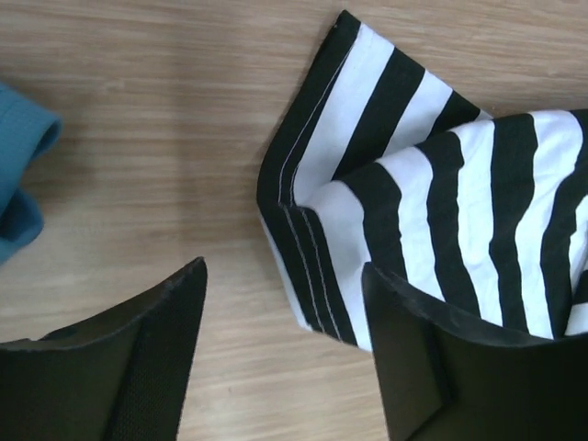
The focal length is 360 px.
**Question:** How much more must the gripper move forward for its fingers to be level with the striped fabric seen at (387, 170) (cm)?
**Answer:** About 3.3 cm.

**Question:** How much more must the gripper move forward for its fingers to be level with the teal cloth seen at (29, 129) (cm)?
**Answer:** About 1.2 cm.

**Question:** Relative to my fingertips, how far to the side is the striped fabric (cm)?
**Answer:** Right 4.3 cm.

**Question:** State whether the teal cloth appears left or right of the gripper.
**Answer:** Left.

